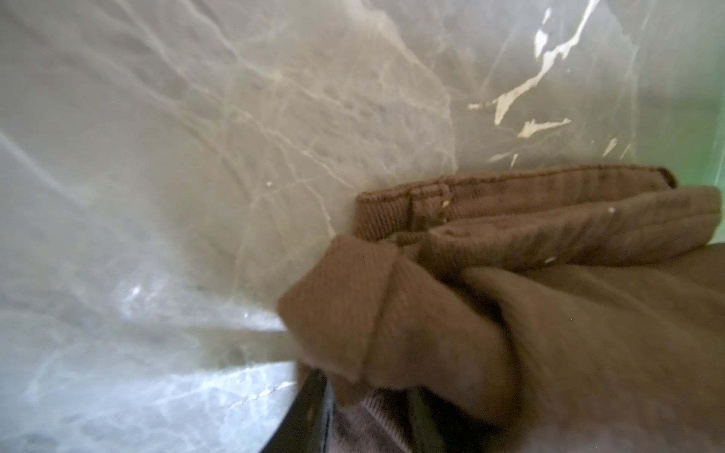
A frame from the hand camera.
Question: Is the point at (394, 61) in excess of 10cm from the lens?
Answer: no

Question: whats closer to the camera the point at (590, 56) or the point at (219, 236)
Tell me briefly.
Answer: Pretty sure it's the point at (219, 236).

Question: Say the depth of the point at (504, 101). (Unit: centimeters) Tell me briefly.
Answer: It's roughly 8.6cm from the lens.

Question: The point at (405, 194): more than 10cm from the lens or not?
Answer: no

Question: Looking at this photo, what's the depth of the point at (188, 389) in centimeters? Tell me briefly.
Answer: Roughly 7.7cm.

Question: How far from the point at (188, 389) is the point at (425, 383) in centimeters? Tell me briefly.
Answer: That's roughly 7.1cm.

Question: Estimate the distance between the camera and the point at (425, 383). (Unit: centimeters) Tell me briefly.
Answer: Close to 6.7cm.

